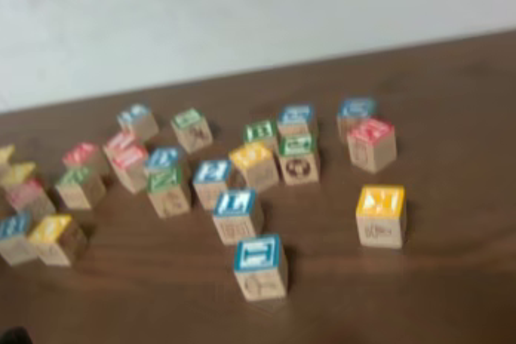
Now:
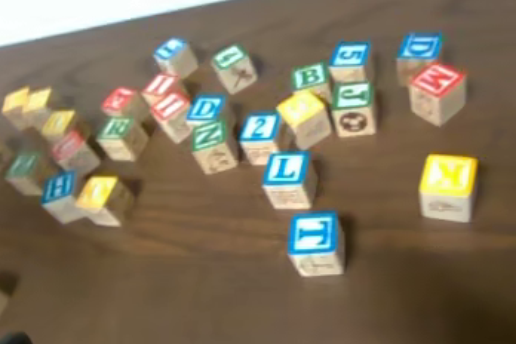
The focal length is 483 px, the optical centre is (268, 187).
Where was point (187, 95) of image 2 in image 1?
[146, 150]
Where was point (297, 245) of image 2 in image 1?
[242, 264]
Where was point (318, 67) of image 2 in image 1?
[267, 125]
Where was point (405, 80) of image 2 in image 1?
[344, 136]
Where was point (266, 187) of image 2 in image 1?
[215, 220]
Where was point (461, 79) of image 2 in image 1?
[391, 131]
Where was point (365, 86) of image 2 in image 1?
[308, 139]
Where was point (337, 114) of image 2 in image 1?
[283, 161]
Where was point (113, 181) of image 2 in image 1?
[67, 219]
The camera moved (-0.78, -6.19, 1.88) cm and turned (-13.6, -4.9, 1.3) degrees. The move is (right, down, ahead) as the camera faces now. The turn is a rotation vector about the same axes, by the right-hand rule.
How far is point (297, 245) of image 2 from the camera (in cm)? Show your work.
Same point in image 1: (242, 264)
Lens distortion: small
Without the rotation = (242, 264) rotated by (13.6, 4.9, -1.3) degrees = (284, 149)
Parallax in y = 149 − 245 = -96 px
Pixels from centre = 149 − 187 = -38 px
Depth = (focal length × move down − pixels from centre × move ahead) / parallax = (483 × (-6.19) − (-38) × 1.88) / (-96) = (-2989.77 − (-71.44)) / (-96) = -2918.33 / (-96) = 30.4 cm
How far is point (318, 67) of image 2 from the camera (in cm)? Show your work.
Same point in image 1: (267, 125)
Lens distortion: small
Without the rotation = (267, 125) rotated by (13.6, 4.9, -1.3) degrees = (307, 1)
Parallax in y = 1 − 67 = -66 px
Pixels from centre = 1 − 187 = -186 px
Depth = (focal length × move down − pixels from centre × move ahead) / parallax = (483 × (-6.19) − (-186) × 1.88) / (-66) = (-2989.77 − (-349.68)) / (-66) = -2640.09 / (-66) = 40.0 cm
